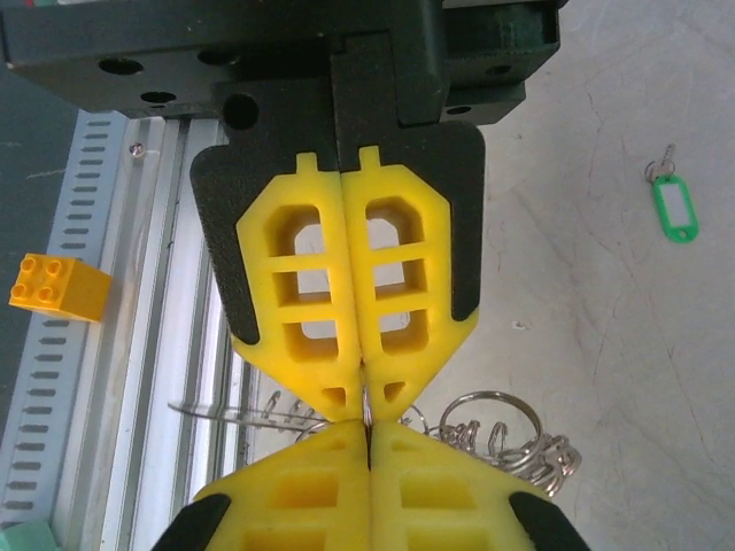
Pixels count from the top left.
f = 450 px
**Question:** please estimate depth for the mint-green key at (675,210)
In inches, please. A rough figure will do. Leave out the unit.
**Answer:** 12

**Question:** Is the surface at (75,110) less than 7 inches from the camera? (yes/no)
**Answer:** No.

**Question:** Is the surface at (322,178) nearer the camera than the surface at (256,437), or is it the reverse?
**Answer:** surface at (322,178)

